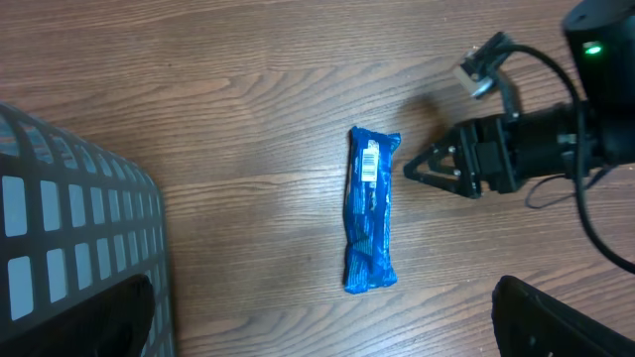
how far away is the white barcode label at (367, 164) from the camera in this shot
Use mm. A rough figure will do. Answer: 369 millimeters
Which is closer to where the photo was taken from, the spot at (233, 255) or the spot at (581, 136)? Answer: the spot at (581, 136)
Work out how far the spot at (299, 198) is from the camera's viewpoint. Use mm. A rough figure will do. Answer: 389 millimeters
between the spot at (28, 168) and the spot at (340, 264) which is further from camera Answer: the spot at (340, 264)
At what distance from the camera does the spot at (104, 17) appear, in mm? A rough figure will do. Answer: 388 millimeters
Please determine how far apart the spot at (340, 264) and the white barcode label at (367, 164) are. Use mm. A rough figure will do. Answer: 124 millimeters
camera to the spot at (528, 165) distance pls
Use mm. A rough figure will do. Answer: 266 millimeters
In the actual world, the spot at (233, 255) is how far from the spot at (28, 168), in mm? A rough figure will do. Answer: 247 millimeters
